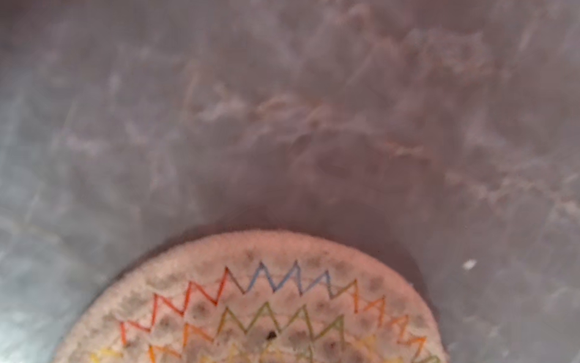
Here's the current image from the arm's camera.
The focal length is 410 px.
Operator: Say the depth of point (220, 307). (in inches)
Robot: It's about 3.4 in away.
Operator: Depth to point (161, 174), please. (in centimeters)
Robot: About 8.8 cm from the camera.
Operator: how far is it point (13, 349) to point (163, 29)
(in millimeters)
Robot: That's roughly 74 mm.
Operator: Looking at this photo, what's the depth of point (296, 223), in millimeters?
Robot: The depth is 96 mm.
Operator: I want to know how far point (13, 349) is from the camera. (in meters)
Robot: Estimated at 0.083 m.
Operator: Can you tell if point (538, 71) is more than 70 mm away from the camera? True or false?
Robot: True
